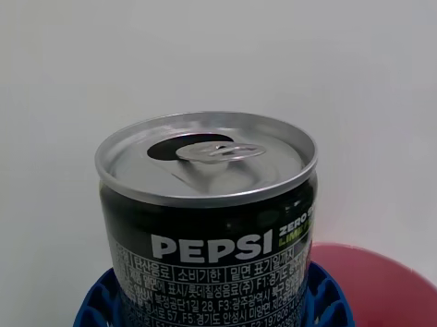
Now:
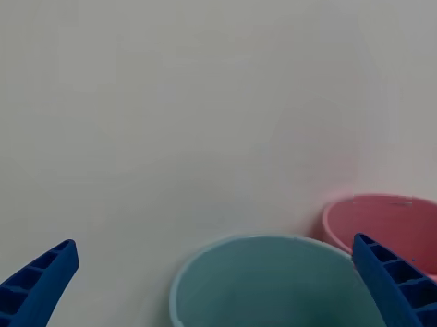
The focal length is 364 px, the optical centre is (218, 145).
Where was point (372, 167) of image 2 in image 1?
[349, 219]
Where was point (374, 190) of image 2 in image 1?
[347, 241]
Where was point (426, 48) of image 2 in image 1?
[420, 110]
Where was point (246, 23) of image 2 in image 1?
[249, 64]
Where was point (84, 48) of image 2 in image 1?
[78, 68]
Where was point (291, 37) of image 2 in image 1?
[291, 84]
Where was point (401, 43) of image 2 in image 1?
[397, 103]
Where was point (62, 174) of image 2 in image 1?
[32, 192]
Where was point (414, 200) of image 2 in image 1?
[384, 259]
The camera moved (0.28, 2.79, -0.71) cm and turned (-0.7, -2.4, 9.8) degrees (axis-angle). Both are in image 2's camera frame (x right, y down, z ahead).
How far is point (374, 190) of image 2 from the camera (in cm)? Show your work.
Same point in image 1: (347, 241)
Lens distortion: small
With the camera's turn undone = (347, 241) rotated by (0.7, 2.4, -9.8) degrees = (378, 213)
Parallax in y = 213 - 190 = 23 px
Pixels from centre = 213 - 145 = 68 px
Depth = (focal length * move down - pixels from centre * move ahead) / parallax = (364 * 2.79 - 68 * (-0.71)) / 23 = (1015.56 - (-48.28)) / 23 = 1063.84 / 23 = 46.3 cm
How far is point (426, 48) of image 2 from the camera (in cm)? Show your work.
Same point in image 1: (420, 110)
Lens distortion: small
With the camera's turn undone = (420, 110) rotated by (0.7, 2.4, -9.8) degrees = (431, 69)
Parallax in y = 69 - 48 = 21 px
Pixels from centre = 69 - 145 = -76 px
Depth = (focal length * move down - pixels from centre * move ahead) / parallax = (364 * 2.79 - (-76) * (-0.71)) / 21 = (1015.56 - 53.96) / 21 = 961.6 / 21 = 45.8 cm
